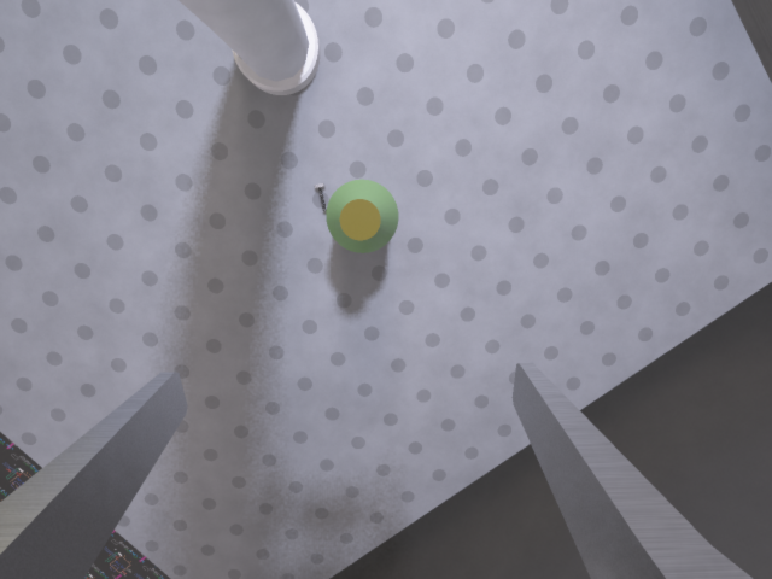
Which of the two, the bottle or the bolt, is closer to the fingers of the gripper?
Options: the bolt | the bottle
the bottle
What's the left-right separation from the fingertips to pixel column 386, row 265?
right 16 mm
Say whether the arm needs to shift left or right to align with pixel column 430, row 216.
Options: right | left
right
